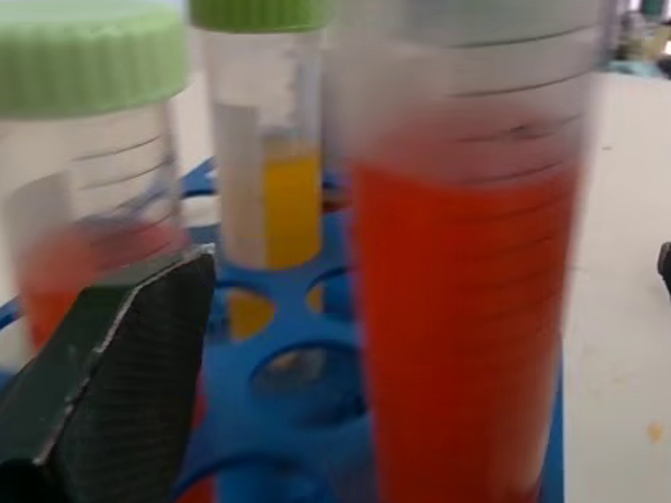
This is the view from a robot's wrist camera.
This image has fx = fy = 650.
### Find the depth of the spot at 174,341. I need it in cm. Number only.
8.7

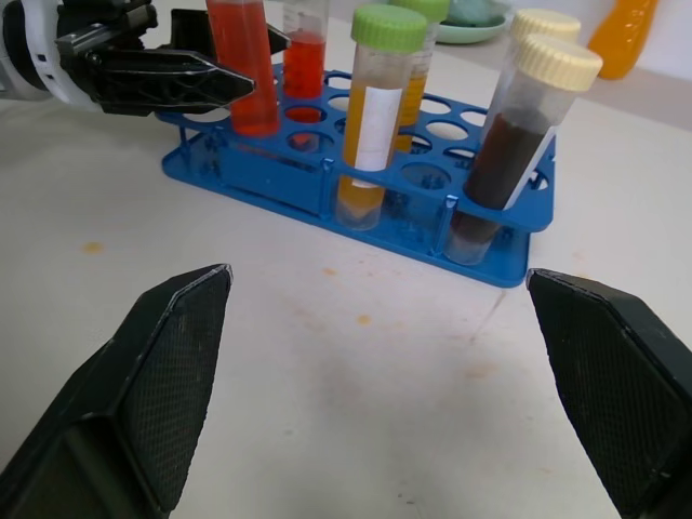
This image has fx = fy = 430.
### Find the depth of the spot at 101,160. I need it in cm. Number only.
29.5

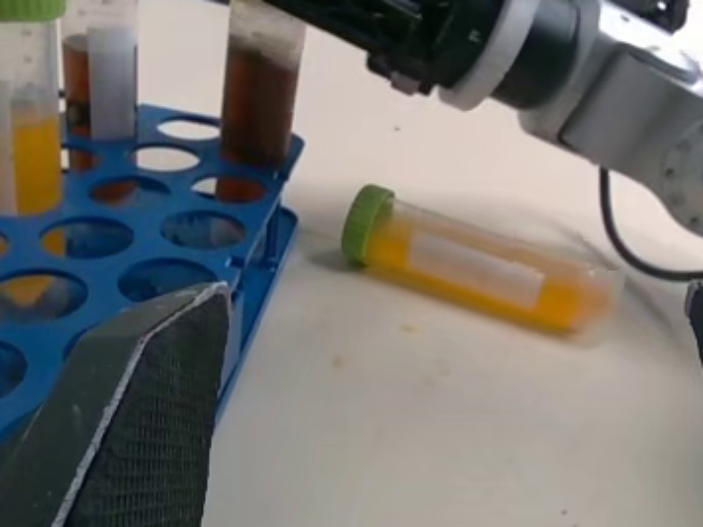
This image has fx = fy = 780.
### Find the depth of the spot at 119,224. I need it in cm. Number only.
25.5

